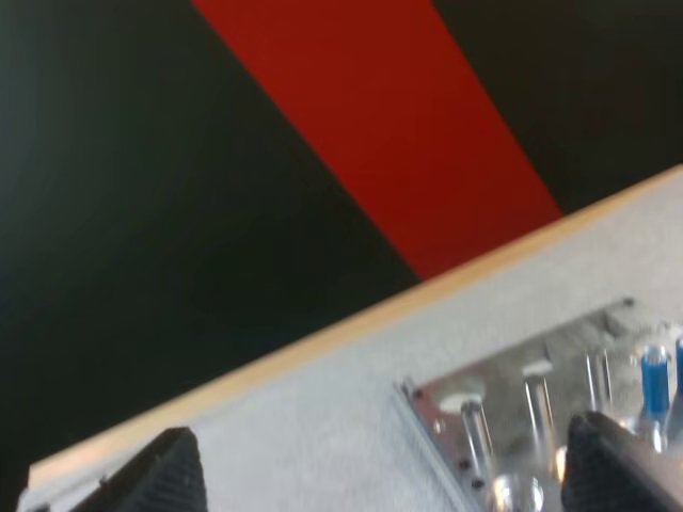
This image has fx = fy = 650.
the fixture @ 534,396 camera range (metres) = 0.510
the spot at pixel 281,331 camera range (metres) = 1.185
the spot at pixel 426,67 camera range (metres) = 1.072
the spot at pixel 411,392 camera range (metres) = 0.660
